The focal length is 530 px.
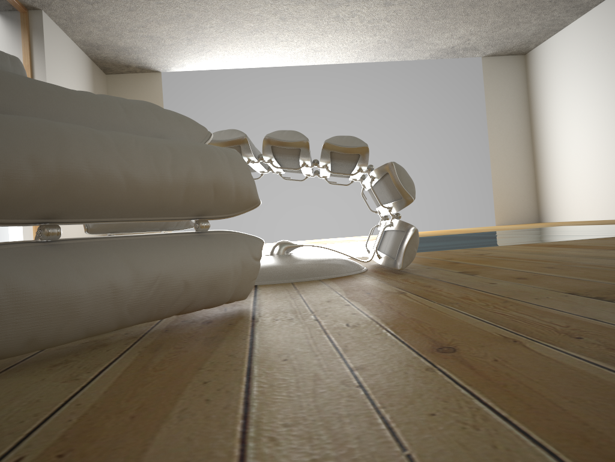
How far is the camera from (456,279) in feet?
3.94

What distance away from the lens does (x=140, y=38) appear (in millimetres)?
6060

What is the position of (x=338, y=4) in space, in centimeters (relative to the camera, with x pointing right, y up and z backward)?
(32, 218, -553)

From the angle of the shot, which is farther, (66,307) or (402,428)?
(66,307)

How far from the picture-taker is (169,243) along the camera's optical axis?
2.68 feet

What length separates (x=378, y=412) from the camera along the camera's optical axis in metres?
0.38

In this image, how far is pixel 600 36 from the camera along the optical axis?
607 centimetres

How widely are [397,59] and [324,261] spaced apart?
6563mm

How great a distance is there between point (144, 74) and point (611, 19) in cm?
577

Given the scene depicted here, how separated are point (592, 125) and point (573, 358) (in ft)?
22.1

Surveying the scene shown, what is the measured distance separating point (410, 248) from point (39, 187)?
990 mm

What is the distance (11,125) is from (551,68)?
25.1 ft

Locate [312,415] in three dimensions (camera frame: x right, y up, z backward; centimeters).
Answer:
(0, -15, -39)

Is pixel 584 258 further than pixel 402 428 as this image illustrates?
Yes

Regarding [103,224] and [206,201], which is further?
[103,224]

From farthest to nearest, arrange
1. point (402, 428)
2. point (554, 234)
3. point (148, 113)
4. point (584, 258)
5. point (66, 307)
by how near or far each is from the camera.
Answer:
point (554, 234) → point (584, 258) → point (148, 113) → point (66, 307) → point (402, 428)

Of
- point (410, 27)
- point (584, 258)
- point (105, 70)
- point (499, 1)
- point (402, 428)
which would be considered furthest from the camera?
point (105, 70)

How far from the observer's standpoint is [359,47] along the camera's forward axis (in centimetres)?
689

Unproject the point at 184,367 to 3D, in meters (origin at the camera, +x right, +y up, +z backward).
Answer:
(-0.13, -0.16, -0.56)

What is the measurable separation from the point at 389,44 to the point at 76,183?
6.73 metres

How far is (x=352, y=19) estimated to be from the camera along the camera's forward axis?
5.96 metres

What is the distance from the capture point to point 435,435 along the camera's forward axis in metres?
0.34

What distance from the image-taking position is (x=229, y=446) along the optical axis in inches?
13.5
